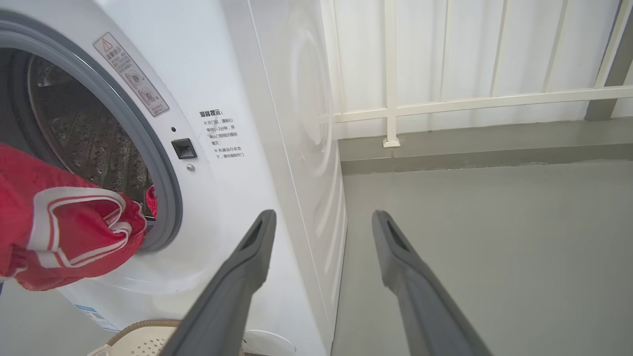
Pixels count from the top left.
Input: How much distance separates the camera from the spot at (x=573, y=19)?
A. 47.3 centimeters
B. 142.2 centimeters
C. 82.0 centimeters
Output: C
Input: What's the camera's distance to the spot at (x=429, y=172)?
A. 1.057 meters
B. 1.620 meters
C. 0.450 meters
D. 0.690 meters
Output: A
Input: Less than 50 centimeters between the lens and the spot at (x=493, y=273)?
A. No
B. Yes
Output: A
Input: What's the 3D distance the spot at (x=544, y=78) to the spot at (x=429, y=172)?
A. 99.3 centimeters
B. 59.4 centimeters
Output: B
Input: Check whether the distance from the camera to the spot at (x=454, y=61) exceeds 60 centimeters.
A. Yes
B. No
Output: A
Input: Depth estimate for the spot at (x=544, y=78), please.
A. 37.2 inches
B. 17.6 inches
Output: A
